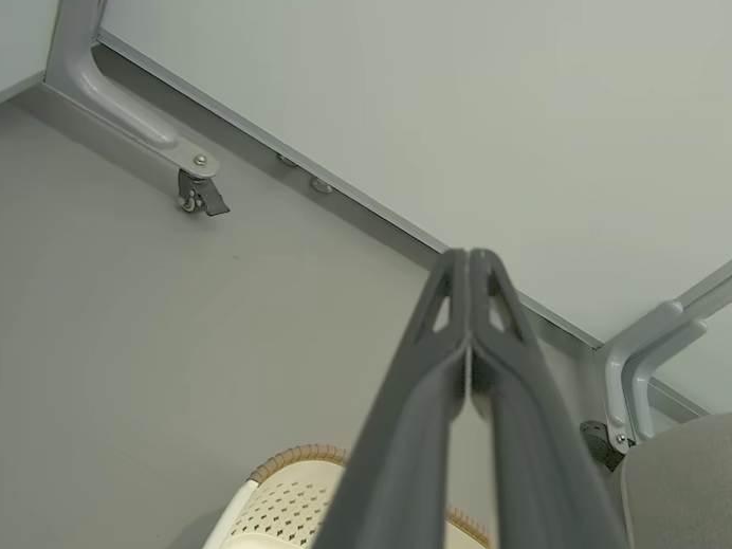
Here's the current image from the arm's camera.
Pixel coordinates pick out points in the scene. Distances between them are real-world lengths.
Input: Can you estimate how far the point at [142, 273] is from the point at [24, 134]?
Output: 22.5 cm
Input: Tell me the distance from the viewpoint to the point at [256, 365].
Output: 63.9 cm
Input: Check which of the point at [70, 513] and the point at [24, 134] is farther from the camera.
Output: The point at [24, 134]
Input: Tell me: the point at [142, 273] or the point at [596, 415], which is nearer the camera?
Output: The point at [142, 273]
